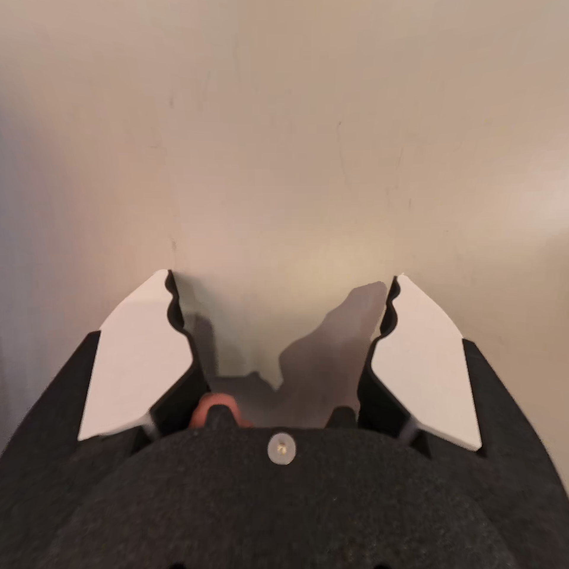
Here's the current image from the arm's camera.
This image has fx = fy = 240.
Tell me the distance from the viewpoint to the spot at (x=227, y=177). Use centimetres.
Approximately 14.5 cm
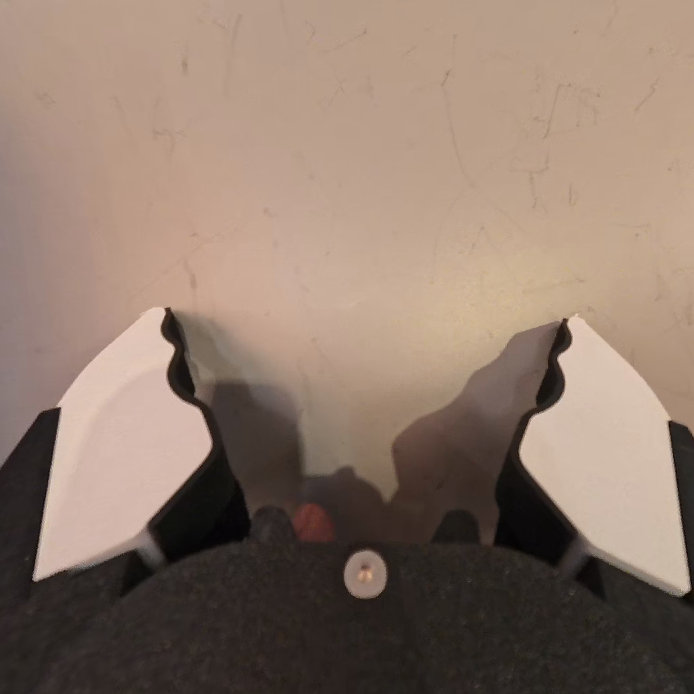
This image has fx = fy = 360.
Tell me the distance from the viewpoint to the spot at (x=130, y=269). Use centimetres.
Approximately 14.0 cm
